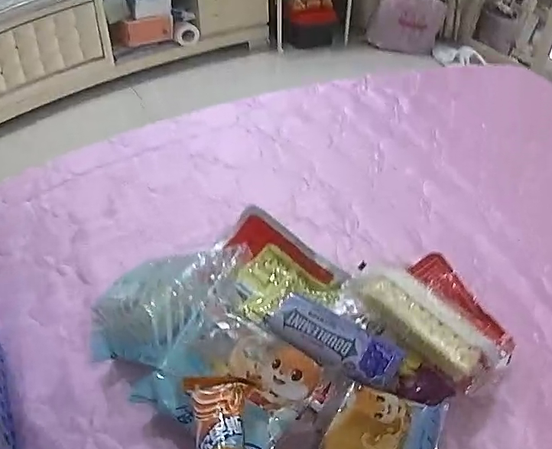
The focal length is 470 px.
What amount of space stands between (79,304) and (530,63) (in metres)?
2.18

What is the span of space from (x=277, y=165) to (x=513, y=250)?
8.18 inches

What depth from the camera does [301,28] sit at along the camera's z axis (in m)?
1.64

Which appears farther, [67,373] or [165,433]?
[67,373]

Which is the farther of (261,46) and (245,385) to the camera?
(261,46)

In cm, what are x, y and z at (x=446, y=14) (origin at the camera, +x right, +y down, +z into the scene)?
(66.0, -88.3, 167.8)

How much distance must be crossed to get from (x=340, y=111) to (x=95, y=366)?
34.8 cm

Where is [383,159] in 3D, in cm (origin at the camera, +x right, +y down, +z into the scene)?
(9.6, -6.2, 41.8)

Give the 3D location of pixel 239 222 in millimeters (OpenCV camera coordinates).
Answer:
(-25, -2, 326)

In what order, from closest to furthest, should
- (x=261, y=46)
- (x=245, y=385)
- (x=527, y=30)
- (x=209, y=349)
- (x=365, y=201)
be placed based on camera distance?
1. (x=245, y=385)
2. (x=209, y=349)
3. (x=365, y=201)
4. (x=261, y=46)
5. (x=527, y=30)

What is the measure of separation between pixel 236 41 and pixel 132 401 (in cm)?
161.5

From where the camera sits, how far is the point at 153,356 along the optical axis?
22.5cm

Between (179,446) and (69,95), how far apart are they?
153.6 centimetres

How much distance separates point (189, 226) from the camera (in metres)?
0.35

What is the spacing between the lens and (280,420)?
0.20m

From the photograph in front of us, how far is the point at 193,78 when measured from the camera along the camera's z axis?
1519 mm

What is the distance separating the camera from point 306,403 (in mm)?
210

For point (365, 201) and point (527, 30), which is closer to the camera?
point (365, 201)

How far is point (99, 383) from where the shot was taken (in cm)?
25.4

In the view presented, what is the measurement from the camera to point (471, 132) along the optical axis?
0.47 meters

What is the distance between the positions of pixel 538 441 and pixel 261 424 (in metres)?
0.17

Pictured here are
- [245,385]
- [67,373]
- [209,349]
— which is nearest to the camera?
[245,385]

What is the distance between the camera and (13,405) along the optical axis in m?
0.24
